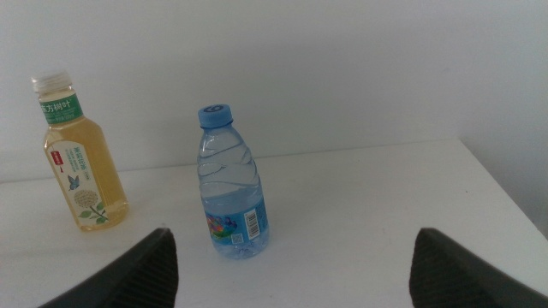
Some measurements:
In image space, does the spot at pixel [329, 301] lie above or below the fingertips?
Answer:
below
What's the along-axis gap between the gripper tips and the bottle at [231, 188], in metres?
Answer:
0.247 m
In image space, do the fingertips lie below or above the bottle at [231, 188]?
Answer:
below
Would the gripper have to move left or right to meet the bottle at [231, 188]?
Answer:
left
